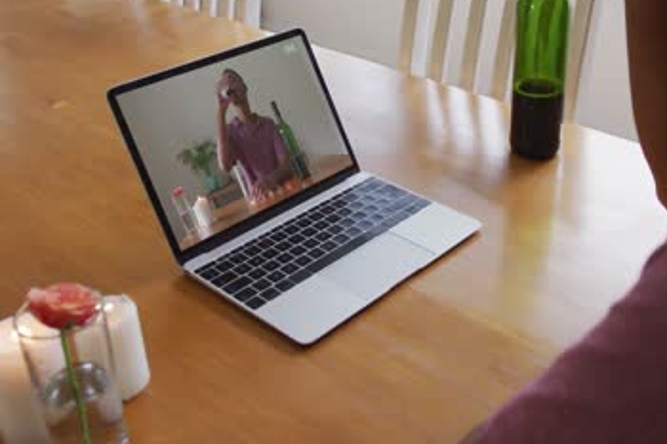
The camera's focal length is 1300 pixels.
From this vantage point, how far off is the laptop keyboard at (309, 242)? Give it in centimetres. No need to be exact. Roughly 137 centimetres.
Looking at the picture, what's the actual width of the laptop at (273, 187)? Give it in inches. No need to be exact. My estimate is 9 inches.
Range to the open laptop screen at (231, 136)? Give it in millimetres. I'd say 1366 millimetres.
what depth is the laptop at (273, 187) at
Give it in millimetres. It's about 1405 millimetres away.
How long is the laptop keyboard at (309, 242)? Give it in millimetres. I'd put the laptop keyboard at (309, 242) at 228 millimetres.
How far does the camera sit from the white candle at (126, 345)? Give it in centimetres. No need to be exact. Estimated at 117 centimetres.
